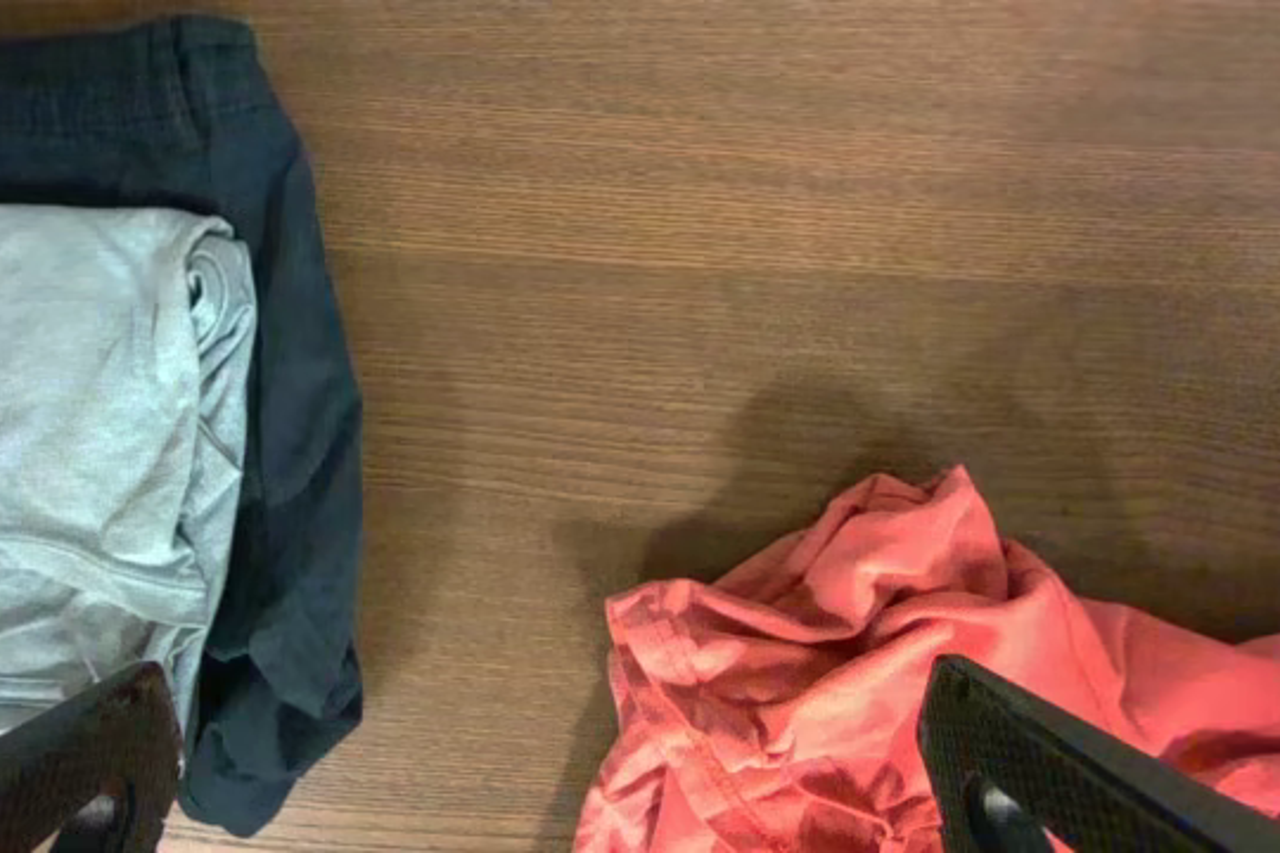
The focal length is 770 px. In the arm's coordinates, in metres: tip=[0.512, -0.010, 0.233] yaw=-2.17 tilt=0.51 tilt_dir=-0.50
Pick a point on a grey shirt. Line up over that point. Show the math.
Grey shirt: pixel (22, 335)
Spot straight below the gripper: (582, 532)
Error right in the picture ≈ -0.215 m
Error up in the picture ≈ 0.076 m
Picture right, in the arm's axes = (cos(yaw), sin(yaw)) = (cos(-2.17), sin(-2.17)) = (-0.564, -0.826)
Picture up, in the arm's axes = (-sin(yaw), cos(yaw)) = (0.826, -0.564)
Move = error right × picture right + error up × picture up = -0.215 × (-0.564, -0.826) + 0.076 × (0.826, -0.564) = (0.184, 0.135) m
Target = tip + move = (0.512, -0.010) + (0.184, 0.135) = (0.696, 0.125) m
Length of the move = √(0.184² + 0.135²) = 0.228 m
Lined up before the move (within 0.02 m)? 0.228 ≥ 0.02, so no
